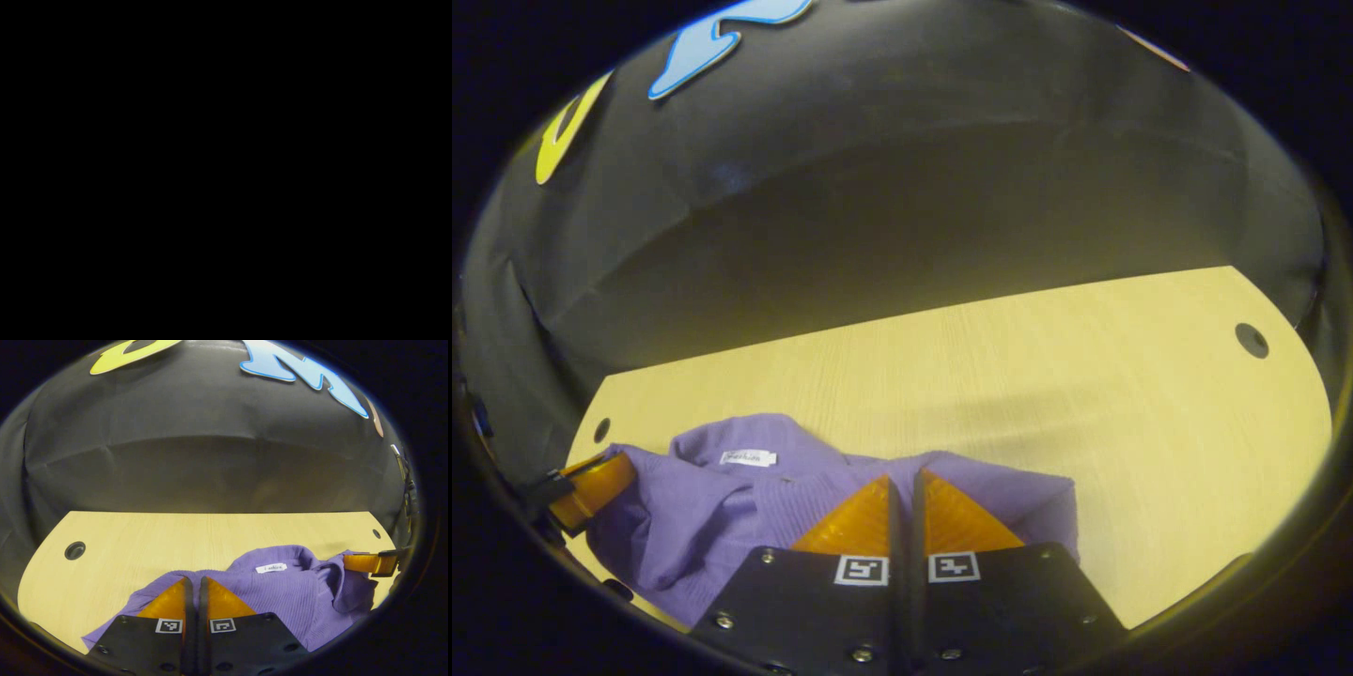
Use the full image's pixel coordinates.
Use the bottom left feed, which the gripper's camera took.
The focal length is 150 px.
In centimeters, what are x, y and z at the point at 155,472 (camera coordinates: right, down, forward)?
(-13.8, -8.7, 27.6)

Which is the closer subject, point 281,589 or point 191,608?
point 191,608

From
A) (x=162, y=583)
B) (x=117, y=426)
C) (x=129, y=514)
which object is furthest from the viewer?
(x=129, y=514)

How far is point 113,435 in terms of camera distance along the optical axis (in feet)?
0.702

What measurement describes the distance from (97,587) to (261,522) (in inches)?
13.74

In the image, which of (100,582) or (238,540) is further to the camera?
(238,540)

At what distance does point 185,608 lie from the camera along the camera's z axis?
7.6 cm

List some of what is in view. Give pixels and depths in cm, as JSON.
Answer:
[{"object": "purple garment", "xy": [270, 592], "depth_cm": 14.2}, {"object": "wooden table", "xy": [121, 545], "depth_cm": 21.8}]

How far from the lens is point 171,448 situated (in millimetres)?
255

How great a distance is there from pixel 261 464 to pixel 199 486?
0.467 ft

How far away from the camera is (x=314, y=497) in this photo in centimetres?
36.2

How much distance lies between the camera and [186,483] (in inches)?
11.82

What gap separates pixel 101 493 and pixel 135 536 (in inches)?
7.16

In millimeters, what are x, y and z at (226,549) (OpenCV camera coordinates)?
(6, 81, 250)

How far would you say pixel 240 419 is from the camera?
0.238 meters

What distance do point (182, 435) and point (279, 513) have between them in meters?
0.308

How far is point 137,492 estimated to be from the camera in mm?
296

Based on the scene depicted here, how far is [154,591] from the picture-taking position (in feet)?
0.400
